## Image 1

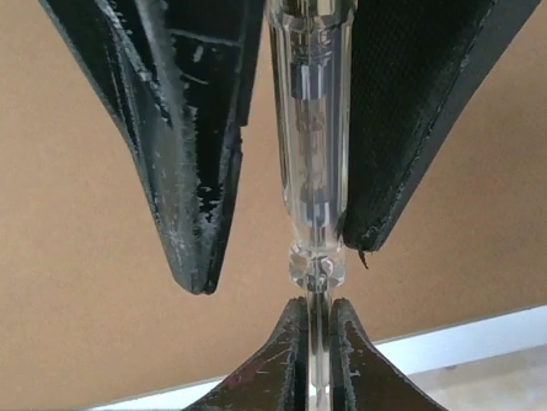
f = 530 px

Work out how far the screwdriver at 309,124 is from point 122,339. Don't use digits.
twenty-four centimetres
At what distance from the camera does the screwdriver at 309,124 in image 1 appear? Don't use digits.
nine centimetres
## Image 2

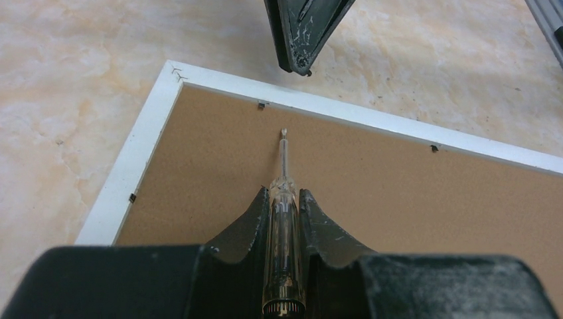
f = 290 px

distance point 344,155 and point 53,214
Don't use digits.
nineteen centimetres
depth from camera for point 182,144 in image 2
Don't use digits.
nineteen centimetres
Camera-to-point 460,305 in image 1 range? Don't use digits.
twenty-five centimetres
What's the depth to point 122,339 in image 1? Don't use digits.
thirty centimetres
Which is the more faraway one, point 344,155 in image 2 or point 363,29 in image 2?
point 363,29 in image 2
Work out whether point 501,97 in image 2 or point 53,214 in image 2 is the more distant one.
point 501,97 in image 2
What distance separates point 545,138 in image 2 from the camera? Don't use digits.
twenty-nine centimetres
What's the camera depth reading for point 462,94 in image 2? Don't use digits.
thirty centimetres
